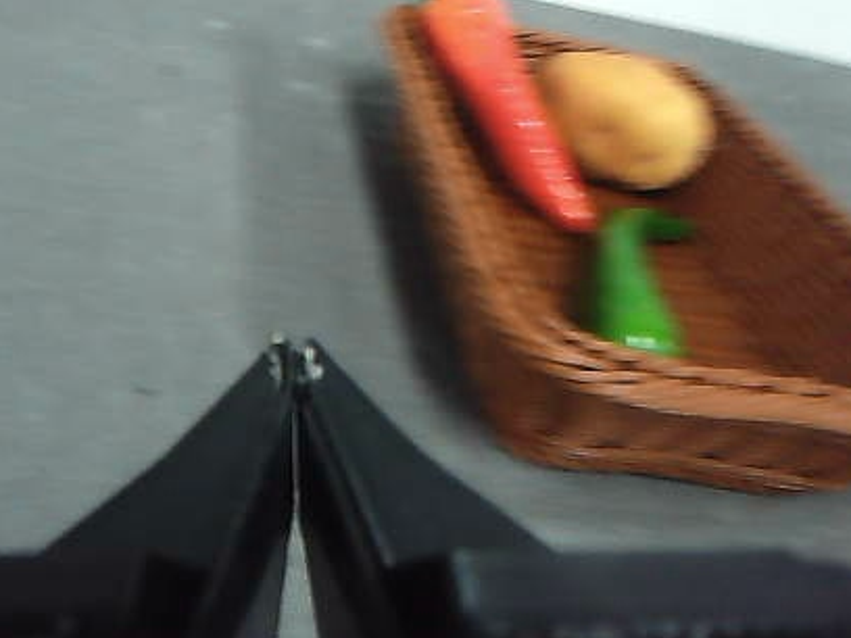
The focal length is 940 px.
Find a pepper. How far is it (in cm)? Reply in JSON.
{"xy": [628, 313], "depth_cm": 33.6}
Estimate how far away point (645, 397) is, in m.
0.26
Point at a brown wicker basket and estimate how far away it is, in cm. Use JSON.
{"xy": [810, 386], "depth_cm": 27.9}
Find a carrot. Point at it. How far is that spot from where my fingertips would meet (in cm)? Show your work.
Where the fingertips would meet: pixel (294, 371), depth: about 13.3 cm
Carrot: pixel (468, 21), depth: about 46.5 cm
Forward = object depth - fingertip depth = 46.5 - 13.3 = 33.2 cm
Right of the fingertips: about 8.5 cm
Down from the fingertips: about -10.5 cm
Distance = sqrt(forward^2 + right^2 + down^2) = sqrt(33.2^2 + 8.5^2 + (-10.5)^2) = 35.8 cm
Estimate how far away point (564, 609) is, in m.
0.05
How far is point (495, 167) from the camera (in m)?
0.47
